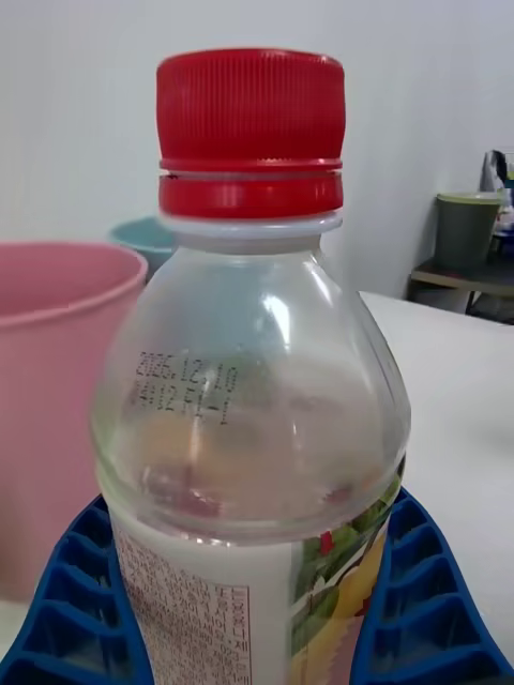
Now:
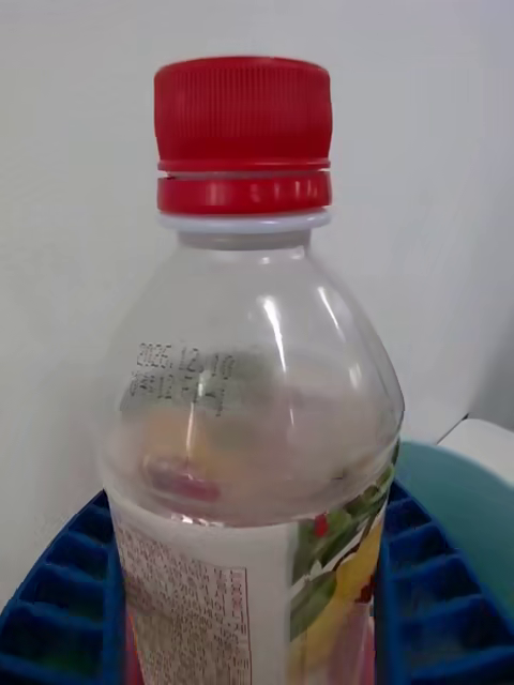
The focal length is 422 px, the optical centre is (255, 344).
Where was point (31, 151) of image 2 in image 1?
out of view
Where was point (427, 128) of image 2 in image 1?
out of view
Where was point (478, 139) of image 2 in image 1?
out of view
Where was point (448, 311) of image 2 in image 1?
hidden
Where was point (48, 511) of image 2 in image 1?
out of view
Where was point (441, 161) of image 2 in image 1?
[231, 6]
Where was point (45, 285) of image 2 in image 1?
out of view
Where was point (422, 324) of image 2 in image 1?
hidden
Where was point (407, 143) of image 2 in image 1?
out of view
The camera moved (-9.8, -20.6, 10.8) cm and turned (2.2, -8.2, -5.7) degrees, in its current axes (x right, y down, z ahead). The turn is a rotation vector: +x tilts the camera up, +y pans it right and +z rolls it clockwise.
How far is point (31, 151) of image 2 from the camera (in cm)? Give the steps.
Same point in image 1: out of view, so can't triangulate
Estimated depth ≈ 18.8 cm
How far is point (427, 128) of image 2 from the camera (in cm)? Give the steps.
Same point in image 1: out of view, so can't triangulate
Estimated depth ≈ 37.0 cm
